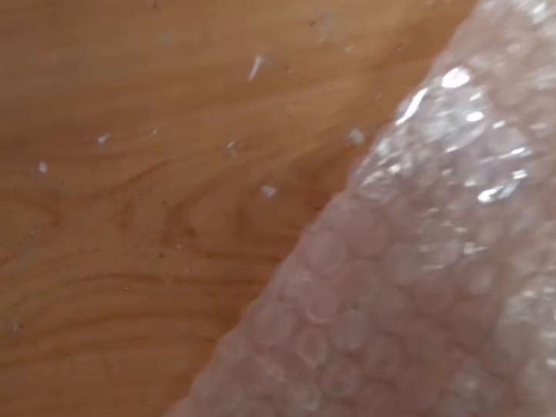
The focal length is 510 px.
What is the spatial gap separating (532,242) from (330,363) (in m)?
0.06

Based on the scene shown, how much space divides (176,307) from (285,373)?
0.108 ft

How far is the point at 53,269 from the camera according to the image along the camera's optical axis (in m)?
0.15

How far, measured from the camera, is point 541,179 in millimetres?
118

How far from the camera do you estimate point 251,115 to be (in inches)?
5.53

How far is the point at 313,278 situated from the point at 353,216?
1.8 cm

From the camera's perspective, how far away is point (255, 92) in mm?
141

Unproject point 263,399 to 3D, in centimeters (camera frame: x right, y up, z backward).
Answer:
(-0.2, -4.5, -13.3)

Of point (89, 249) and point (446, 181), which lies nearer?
point (446, 181)

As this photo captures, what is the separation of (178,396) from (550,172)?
0.11 metres

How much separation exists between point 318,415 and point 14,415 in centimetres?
8.1

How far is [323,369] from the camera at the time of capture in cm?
13.0

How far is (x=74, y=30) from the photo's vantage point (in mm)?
156

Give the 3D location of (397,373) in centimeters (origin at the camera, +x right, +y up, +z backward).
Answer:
(3.1, -3.9, -12.4)

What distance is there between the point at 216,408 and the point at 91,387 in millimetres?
34

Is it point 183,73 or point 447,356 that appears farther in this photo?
point 183,73

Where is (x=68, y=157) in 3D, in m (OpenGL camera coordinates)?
(-0.054, 0.013, -0.153)

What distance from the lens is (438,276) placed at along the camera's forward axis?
12.4 centimetres

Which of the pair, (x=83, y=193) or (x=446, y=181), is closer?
(x=446, y=181)

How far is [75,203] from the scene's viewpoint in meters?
0.15

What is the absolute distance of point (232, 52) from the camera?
0.470ft
